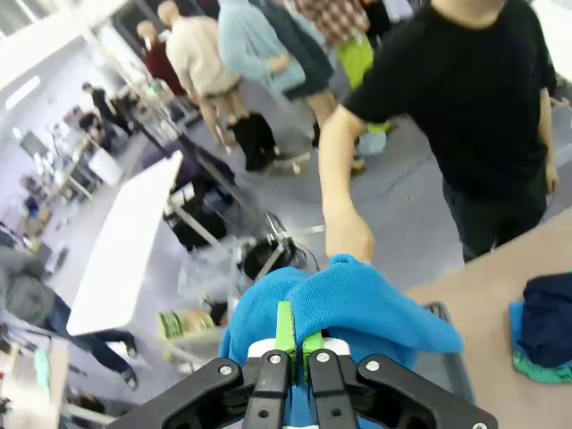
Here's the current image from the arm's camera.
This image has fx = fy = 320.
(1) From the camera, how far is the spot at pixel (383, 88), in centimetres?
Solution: 57.8 cm
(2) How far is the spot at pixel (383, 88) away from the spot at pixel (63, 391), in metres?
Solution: 1.826 m
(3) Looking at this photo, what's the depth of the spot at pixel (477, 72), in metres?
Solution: 0.507 m
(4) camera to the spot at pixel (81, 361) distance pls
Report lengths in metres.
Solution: 2.651 m
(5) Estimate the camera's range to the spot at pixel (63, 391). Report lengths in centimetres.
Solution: 117.6 cm
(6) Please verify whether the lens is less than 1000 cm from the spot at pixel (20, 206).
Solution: yes
